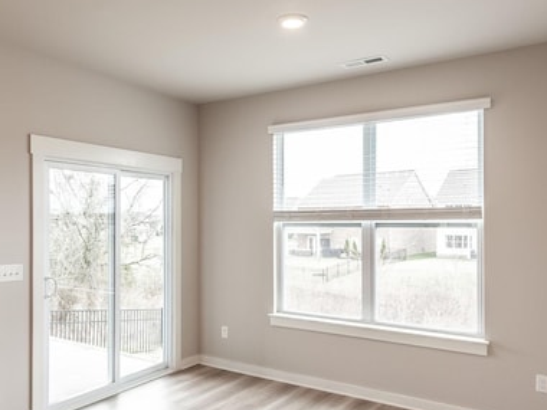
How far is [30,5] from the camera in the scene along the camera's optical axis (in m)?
2.72

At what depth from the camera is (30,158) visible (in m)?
3.41

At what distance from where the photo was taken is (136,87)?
4363 mm

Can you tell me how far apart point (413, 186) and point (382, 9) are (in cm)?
150

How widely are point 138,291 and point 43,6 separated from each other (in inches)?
101

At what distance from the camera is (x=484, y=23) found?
322cm

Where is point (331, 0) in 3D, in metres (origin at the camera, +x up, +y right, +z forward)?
(1.13, 0.31, 2.82)

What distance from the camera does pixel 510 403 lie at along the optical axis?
3571mm

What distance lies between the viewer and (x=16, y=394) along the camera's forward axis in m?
3.27

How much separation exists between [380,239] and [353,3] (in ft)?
6.45

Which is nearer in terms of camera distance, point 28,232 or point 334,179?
point 28,232

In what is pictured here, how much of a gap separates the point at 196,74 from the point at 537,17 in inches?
94.3

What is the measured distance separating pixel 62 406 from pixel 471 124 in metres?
3.73

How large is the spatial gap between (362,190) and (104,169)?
217 cm

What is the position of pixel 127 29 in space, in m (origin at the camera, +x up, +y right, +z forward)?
(1.11, -0.93, 3.12)

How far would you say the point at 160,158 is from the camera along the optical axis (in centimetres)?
458

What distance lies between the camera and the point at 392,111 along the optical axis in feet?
13.3

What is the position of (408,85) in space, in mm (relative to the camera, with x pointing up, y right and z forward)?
(934, 1045, 4043)

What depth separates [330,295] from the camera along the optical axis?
4410mm

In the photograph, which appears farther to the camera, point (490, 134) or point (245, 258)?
point (245, 258)

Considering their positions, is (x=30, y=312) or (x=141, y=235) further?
(x=141, y=235)
